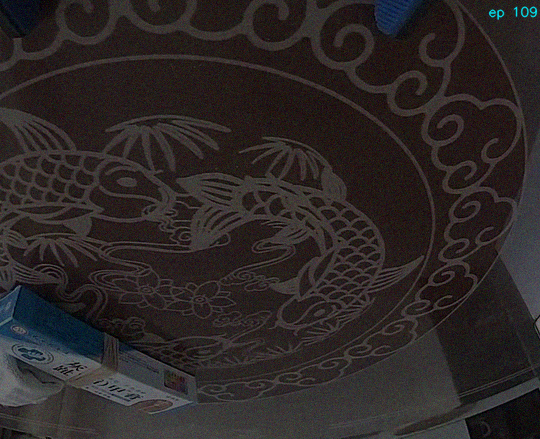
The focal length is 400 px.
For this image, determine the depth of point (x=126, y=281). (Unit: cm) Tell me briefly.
The distance between the lens and point (x=126, y=281) is 18.6 cm.
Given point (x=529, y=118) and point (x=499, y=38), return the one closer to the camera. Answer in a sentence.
Point (x=529, y=118) and point (x=499, y=38) differ in depth, and the closer of them is point (x=499, y=38).
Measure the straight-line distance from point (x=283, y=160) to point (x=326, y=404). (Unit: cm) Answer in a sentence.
Measured in 3D, the distance from point (x=283, y=160) to point (x=326, y=404) is 28.6 cm.
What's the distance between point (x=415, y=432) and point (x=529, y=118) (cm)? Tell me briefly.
The estimated distance from point (x=529, y=118) to point (x=415, y=432) is 303.6 cm.
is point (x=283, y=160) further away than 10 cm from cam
Yes
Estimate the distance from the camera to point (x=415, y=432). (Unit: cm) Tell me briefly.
The camera is separated from point (x=415, y=432) by 251.4 cm.
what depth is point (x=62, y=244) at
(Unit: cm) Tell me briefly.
The camera's distance to point (x=62, y=244) comes out to 16.5 cm.
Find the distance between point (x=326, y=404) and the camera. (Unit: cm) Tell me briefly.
The z-distance from the camera to point (x=326, y=404) is 34.7 cm.
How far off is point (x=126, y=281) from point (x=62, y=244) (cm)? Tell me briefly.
As the crow flies, point (x=62, y=244) to point (x=126, y=281) is 3.7 cm.
